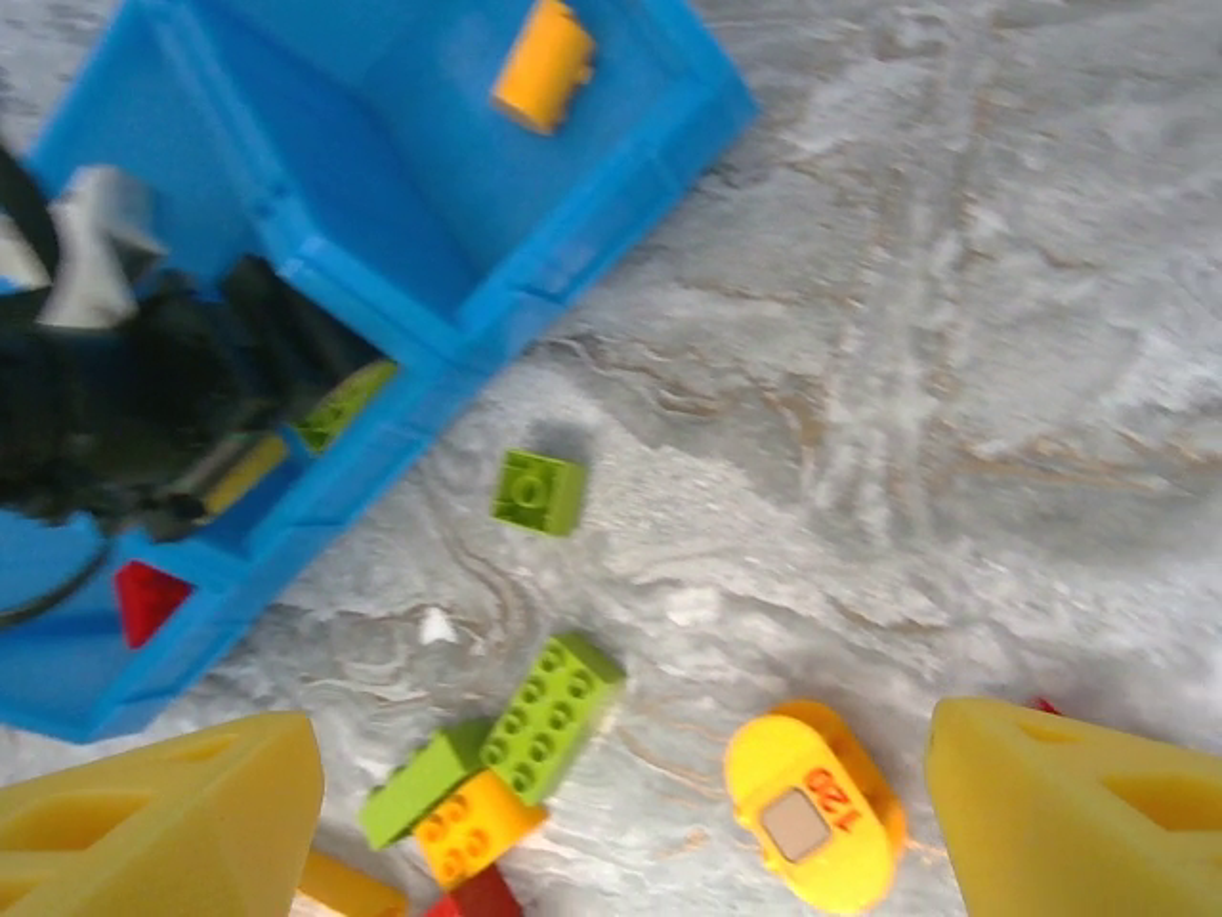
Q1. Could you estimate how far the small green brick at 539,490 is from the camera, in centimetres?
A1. 31.3 centimetres.

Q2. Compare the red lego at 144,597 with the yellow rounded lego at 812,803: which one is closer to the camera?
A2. The yellow rounded lego.

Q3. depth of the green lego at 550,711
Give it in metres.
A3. 0.296 metres.

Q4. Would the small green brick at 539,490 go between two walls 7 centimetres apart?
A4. Yes.

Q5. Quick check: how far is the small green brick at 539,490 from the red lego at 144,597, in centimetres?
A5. 21.0 centimetres.

